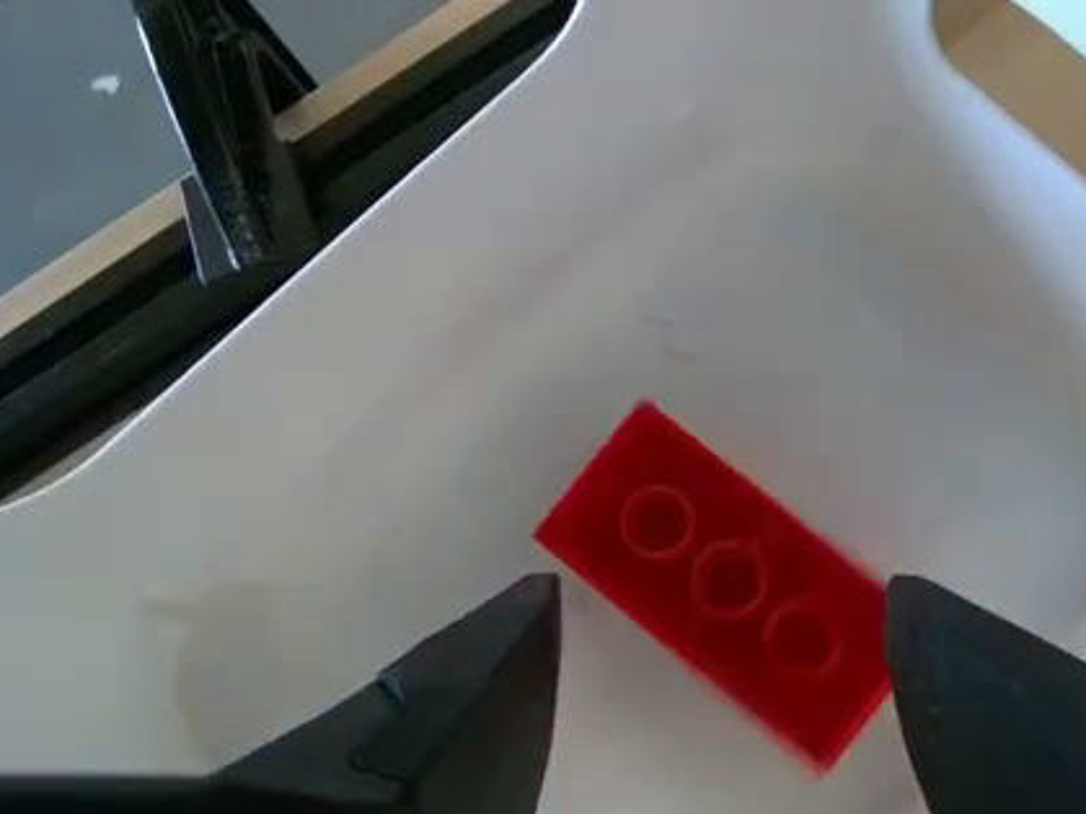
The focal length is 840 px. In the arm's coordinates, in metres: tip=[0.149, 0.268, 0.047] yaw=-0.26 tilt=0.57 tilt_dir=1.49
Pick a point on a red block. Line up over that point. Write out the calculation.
Red block: at (717, 582)
Going straight down, the gripper lands at: (743, 625)
Error right in the image ≈ -0.004 m
Error up in the image ≈ 0.007 m
Image right, in the arm's axes = (cos(yaw), sin(yaw)) = (cos(-0.26), sin(-0.26)) = (0.966, -0.257)
Image up, in the arm's axes = (-sin(yaw), cos(yaw)) = (0.257, 0.966)
Move = error right × image right + error up × image up = -0.004 × (0.966, -0.257) + 0.007 × (0.257, 0.966) = (-0.002, 0.008) m
Target = tip + move = (0.149, 0.268) + (-0.002, 0.008) = (0.147, 0.276) m
Length of the move = √((-0.002)² + 0.008²) = 0.008 m
Lined up to begin with (within 0.02 m)? 0.008 < 0.02, so yes
